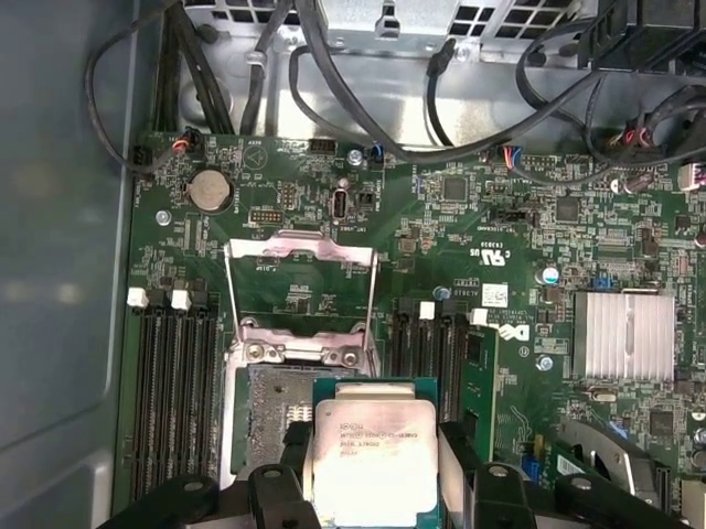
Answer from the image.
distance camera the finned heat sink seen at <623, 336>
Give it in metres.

Approximately 0.208 metres.

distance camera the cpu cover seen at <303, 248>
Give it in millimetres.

The depth is 218 millimetres.

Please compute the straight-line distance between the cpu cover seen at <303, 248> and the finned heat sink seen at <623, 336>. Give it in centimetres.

16.0 centimetres

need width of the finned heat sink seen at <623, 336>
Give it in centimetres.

It's about 4.6 centimetres across.

